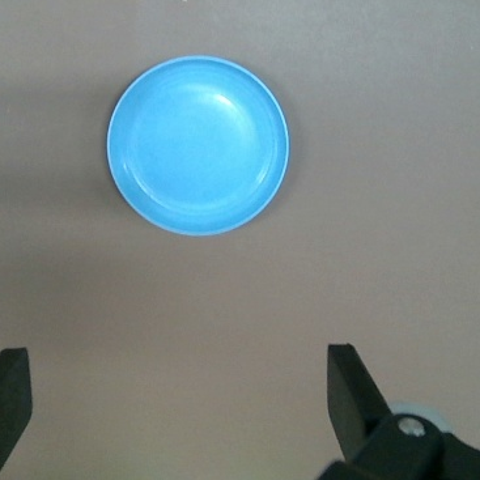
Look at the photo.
Operator: What's the along-axis gap between the gripper tips and the plate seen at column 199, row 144 (centimetres)?
Robot: Approx. 40.6 centimeters.
Operator: Relative to the gripper's current aim, how far over and up or down is the plate (centimetres)?
Robot: Shift it 0.0 centimeters right and 4.1 centimeters up.
